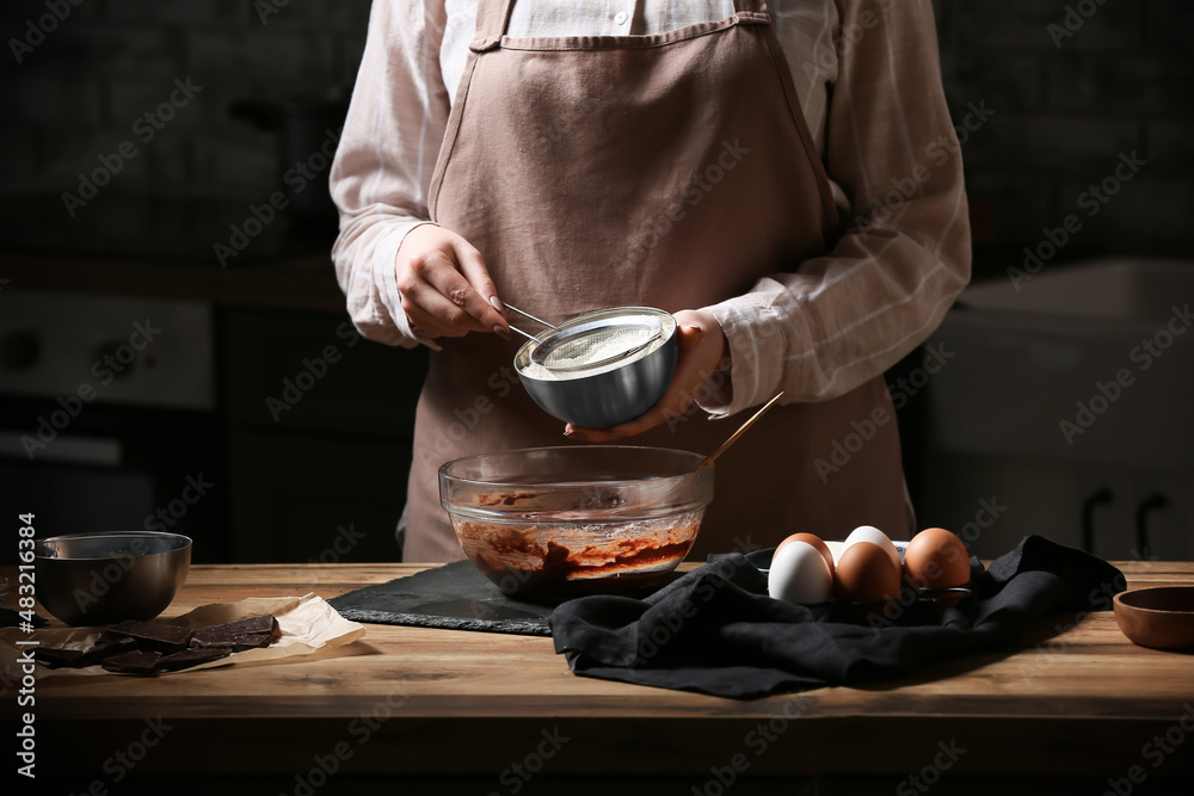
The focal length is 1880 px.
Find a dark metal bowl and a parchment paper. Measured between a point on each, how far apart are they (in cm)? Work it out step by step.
Dark metal bowl: pixel (607, 384), depth: about 140.7 cm
Parchment paper: pixel (290, 617), depth: about 135.4 cm
Offset across the image: about 28.3 cm
Depth offset = 140.7 - 135.4 = 5.3 cm
Total distance = sqrt(offset across the image^2 + depth offset^2) = sqrt(28.3^2 + 5.3^2) = 28.8 cm
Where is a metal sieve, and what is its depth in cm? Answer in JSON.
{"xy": [592, 340], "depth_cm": 147.9}
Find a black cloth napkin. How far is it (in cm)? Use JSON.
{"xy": [808, 646], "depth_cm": 121.7}
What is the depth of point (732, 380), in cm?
152.2
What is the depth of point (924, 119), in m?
1.63
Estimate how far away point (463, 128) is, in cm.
165.3
